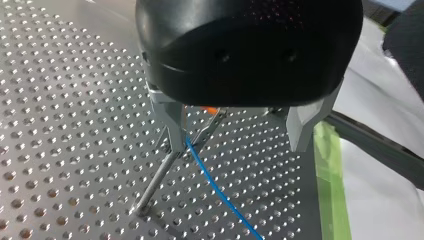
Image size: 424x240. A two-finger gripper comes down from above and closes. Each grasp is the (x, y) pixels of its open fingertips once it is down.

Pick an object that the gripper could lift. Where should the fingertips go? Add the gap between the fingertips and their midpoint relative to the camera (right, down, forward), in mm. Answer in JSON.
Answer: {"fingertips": [[213, 205], [228, 192]], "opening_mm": 28, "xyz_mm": [7, 81, 355]}

